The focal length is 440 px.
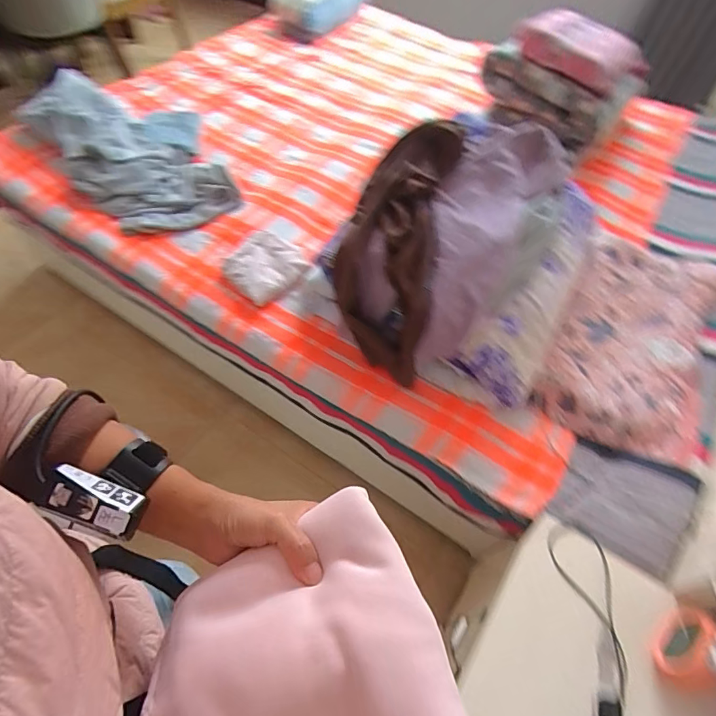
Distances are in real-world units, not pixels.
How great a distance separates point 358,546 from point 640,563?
0.75m

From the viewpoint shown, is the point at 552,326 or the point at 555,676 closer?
the point at 555,676

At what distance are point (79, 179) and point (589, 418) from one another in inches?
60.30

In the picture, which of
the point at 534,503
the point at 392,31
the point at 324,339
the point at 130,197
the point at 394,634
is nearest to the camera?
the point at 394,634

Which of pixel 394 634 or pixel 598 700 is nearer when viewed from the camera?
pixel 394 634

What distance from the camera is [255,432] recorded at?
4.819ft

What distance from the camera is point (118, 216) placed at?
4.260 ft

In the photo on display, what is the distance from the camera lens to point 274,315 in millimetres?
1126

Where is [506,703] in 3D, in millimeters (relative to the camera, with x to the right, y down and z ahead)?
(231, 541, 668)

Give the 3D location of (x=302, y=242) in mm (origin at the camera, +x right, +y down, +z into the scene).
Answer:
(-159, -321, 1240)

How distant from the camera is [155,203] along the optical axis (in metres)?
1.30

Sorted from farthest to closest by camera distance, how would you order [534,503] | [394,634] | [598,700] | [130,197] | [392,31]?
[392,31] > [130,197] > [534,503] > [598,700] > [394,634]

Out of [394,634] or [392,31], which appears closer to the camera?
[394,634]

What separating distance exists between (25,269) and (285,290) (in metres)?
1.31

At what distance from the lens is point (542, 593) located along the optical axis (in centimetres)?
74.6

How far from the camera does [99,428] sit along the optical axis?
338 millimetres

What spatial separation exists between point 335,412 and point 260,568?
0.76 meters

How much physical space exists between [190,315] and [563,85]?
133.5 cm

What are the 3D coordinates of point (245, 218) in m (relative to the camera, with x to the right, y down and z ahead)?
(-0.336, -0.411, 1.305)

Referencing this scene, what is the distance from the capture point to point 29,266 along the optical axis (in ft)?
5.69

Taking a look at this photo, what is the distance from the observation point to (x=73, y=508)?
291 mm

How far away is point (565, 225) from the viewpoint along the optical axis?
104.8 centimetres

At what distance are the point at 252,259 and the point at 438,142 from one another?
0.53m
